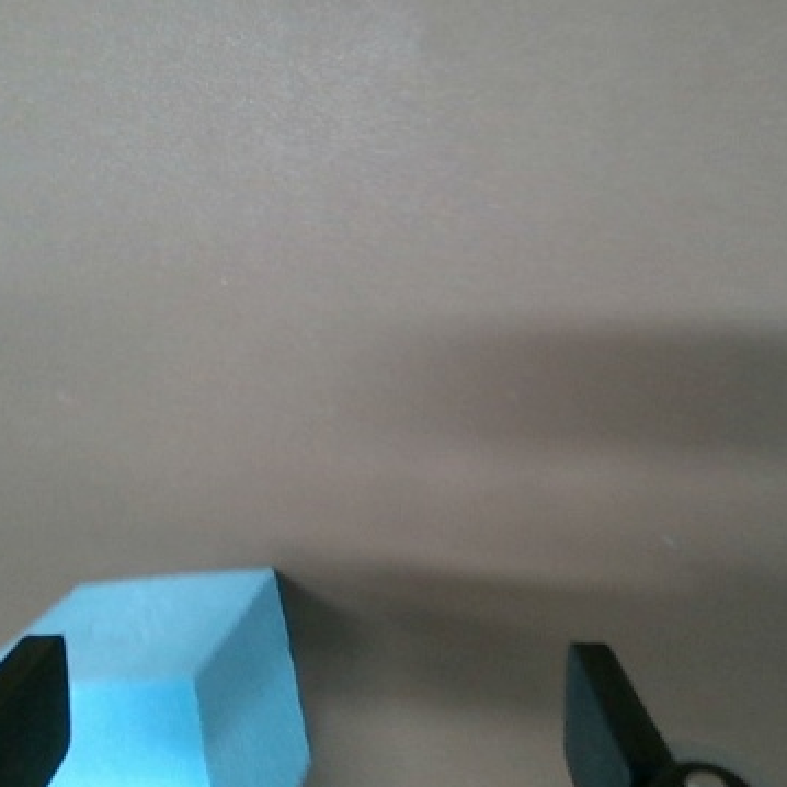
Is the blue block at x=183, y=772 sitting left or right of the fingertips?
Left.

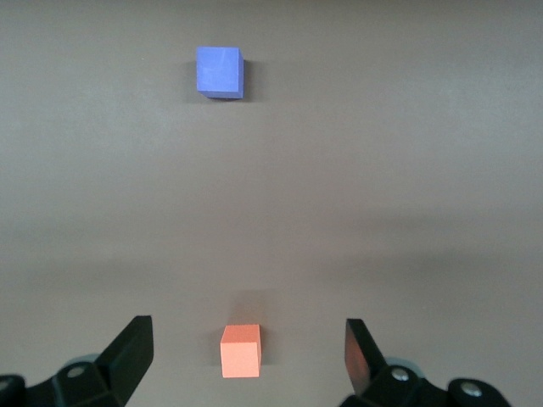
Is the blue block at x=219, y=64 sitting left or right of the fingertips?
Left.

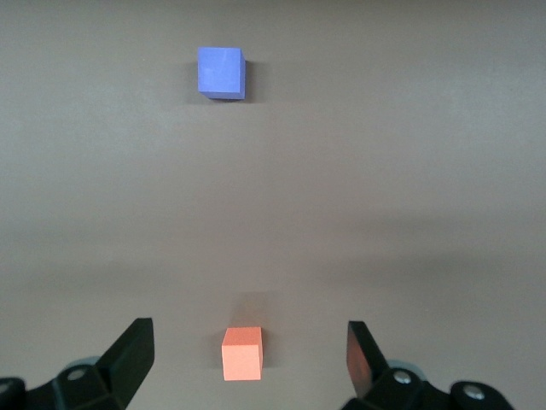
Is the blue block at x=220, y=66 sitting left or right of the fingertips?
Left.

